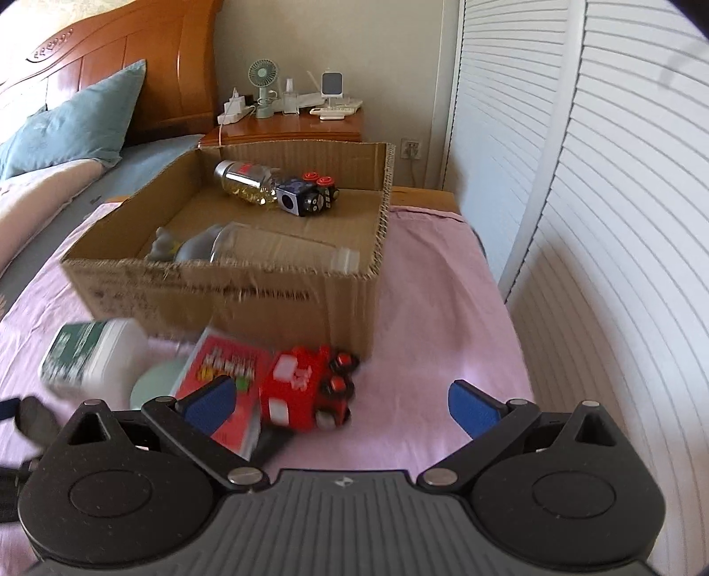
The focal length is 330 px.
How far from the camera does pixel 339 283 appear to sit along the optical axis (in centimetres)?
16.9

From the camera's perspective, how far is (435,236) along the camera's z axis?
1.065 ft

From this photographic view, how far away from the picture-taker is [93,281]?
0.195 meters

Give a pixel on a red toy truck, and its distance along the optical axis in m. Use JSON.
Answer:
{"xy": [308, 395], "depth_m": 0.166}

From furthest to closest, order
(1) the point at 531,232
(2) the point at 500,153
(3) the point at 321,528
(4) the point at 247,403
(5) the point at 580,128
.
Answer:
(2) the point at 500,153 → (1) the point at 531,232 → (5) the point at 580,128 → (4) the point at 247,403 → (3) the point at 321,528

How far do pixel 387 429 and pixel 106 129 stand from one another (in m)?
1.120

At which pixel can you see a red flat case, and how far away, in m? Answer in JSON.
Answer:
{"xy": [249, 360], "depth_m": 0.199}

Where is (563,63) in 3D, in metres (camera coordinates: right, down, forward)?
(0.326, -0.356, 0.305)

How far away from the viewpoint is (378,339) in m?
0.234

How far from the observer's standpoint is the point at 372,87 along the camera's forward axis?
1.011 metres

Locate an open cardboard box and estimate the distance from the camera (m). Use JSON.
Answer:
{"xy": [266, 293], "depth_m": 0.180}

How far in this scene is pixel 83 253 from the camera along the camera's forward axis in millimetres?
213

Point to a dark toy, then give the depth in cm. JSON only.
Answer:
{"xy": [306, 197], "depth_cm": 31.6}

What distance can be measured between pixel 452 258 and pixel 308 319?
6.68 inches

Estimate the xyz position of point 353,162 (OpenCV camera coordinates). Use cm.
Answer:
(1.1, -16.1, 35.4)

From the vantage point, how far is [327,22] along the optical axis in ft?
2.740

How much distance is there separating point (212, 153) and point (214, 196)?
58 mm

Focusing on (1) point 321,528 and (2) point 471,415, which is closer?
(1) point 321,528

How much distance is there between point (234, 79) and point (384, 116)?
1.915 ft

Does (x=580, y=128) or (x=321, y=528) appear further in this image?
(x=580, y=128)

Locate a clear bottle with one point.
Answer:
[284, 251]

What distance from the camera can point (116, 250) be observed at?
25.5 centimetres
